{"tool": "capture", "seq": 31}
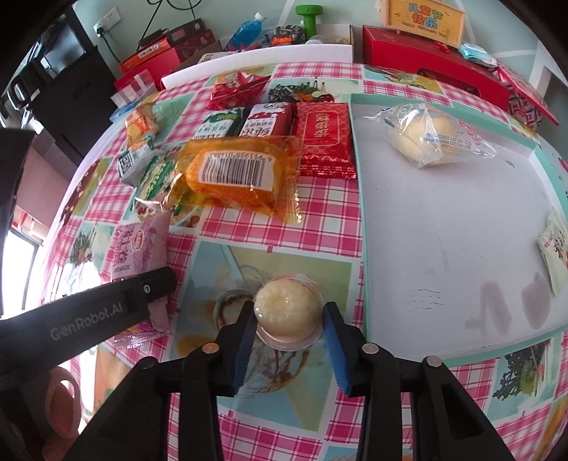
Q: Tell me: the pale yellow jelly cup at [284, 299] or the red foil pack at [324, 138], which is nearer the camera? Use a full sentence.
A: In the comparison between the pale yellow jelly cup at [284, 299] and the red foil pack at [324, 138], the closer to the camera is the pale yellow jelly cup.
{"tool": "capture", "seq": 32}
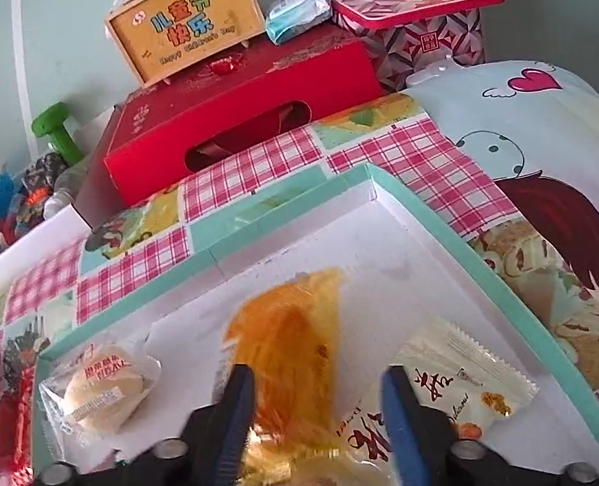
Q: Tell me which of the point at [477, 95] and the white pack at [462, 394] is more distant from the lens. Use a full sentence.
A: Ranking the point at [477, 95] and the white pack at [462, 394] by depth, the farther comes out as the point at [477, 95].
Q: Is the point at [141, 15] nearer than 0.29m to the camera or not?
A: No.
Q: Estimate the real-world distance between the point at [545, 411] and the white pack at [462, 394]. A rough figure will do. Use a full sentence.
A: The distance separating the point at [545, 411] and the white pack at [462, 394] is roughly 0.04m.
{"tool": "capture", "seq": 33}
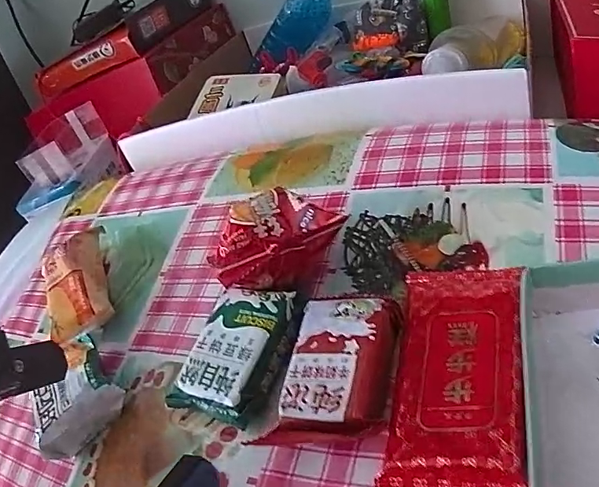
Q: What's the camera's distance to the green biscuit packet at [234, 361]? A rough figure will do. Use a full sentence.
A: From the lens, the green biscuit packet at [234, 361] is about 0.22m away.
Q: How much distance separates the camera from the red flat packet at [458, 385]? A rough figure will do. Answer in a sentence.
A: The camera's distance to the red flat packet at [458, 385] comes out to 0.18m.
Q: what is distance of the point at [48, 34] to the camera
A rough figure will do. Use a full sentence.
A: As far as I can tell, the point at [48, 34] is 0.81m from the camera.
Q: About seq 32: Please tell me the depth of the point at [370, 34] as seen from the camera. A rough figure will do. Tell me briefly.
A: The point at [370, 34] sits 0.45m from the camera.
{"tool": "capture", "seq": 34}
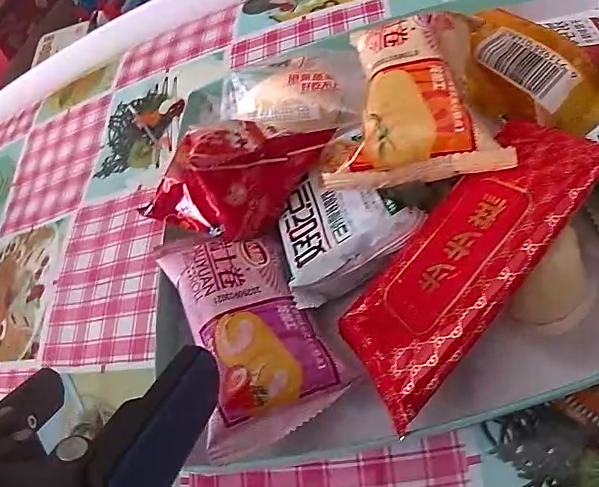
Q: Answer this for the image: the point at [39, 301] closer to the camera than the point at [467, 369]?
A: No.
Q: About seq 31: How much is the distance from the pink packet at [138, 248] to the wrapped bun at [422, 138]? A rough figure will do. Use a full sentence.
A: A straight line from the pink packet at [138, 248] to the wrapped bun at [422, 138] would be 0.22m long.
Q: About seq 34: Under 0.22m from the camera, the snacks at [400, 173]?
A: Yes.
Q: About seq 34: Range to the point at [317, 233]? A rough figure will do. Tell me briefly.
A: The scene depth at the point at [317, 233] is 0.19m.
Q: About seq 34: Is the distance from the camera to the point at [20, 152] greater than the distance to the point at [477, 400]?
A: Yes.
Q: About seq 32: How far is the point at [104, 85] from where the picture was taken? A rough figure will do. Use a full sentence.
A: The distance from the camera to the point at [104, 85] is 0.59m.
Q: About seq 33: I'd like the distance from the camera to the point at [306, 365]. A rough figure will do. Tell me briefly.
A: The scene depth at the point at [306, 365] is 0.20m.
